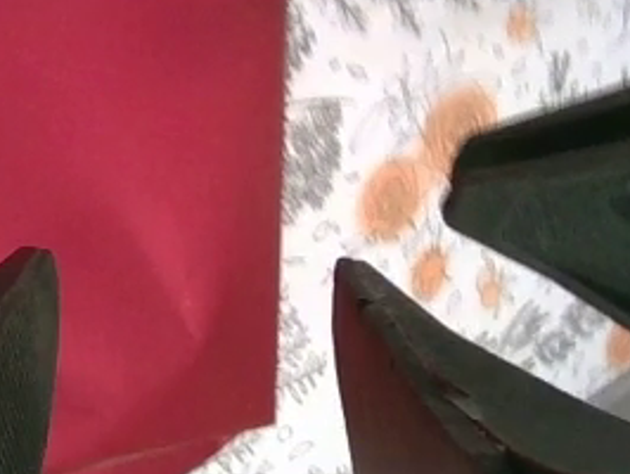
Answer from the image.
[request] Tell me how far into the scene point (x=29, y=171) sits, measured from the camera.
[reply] Roughly 22.9 cm from the viewpoint.
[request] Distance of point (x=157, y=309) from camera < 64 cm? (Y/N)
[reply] Y
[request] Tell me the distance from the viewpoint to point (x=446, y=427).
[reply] Depth: 8.4 cm.
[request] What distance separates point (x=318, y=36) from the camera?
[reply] Somewhere near 31.5 cm.
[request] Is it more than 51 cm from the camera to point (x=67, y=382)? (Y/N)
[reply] N
